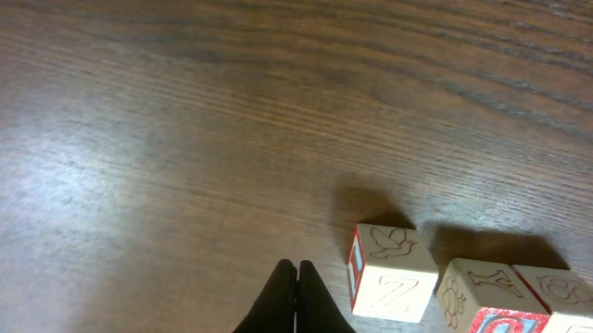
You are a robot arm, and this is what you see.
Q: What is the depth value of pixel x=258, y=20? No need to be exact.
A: approx. 11 centimeters
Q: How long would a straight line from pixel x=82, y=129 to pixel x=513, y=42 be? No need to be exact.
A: approx. 18 centimeters
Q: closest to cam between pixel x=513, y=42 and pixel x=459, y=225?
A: pixel x=513, y=42
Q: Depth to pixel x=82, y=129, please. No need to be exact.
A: approx. 14 centimeters
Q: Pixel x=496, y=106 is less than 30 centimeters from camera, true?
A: yep
